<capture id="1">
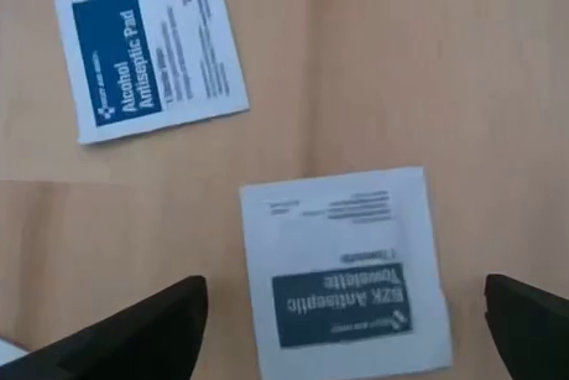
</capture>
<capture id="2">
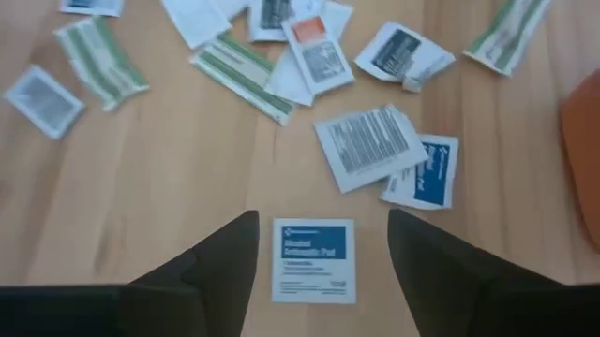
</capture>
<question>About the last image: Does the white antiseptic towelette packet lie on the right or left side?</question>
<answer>right</answer>
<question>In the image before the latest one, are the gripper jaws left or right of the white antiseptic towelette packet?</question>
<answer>right</answer>
